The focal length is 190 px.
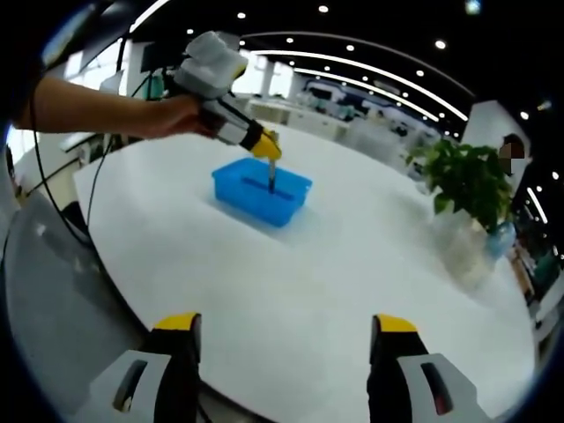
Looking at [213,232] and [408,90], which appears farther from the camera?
[408,90]

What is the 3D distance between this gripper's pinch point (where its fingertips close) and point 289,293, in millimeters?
106

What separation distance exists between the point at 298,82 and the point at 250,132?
566.1cm

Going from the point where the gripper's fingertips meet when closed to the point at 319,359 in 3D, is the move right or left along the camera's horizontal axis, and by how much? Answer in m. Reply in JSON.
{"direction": "right", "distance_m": 0.035}

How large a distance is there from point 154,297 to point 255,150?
230mm

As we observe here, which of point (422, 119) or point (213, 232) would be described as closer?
point (213, 232)

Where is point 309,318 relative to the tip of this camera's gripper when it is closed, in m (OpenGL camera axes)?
(0.027, -0.052, -0.080)

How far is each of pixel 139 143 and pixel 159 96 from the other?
1.134 m

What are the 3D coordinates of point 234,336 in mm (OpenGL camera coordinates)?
(-53, -120, -171)

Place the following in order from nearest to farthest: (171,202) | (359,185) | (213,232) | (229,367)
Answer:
1. (229,367)
2. (213,232)
3. (171,202)
4. (359,185)

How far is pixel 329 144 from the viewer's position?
0.941 meters

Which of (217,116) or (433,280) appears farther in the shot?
(433,280)

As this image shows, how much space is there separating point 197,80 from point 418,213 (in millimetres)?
690

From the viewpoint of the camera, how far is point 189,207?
31.3 centimetres

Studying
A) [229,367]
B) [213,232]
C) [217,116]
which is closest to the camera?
[229,367]

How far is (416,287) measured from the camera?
270 millimetres

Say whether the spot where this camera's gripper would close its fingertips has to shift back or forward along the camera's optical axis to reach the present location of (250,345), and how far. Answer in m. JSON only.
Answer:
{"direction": "forward", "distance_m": 0.040}

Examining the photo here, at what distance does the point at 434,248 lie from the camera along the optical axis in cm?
38.9

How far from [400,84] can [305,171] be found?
5229mm

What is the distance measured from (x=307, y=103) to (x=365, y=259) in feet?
17.540

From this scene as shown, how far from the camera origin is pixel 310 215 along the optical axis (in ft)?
1.216

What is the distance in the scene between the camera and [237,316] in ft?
0.620

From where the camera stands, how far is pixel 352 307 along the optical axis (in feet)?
0.743

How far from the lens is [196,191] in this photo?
0.355m

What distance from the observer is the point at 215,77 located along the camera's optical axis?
0.142 meters

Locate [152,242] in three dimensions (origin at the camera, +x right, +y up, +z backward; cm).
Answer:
(-20.4, -2.8, -23.4)

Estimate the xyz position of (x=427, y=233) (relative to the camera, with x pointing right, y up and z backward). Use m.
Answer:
(0.432, -0.025, -0.440)
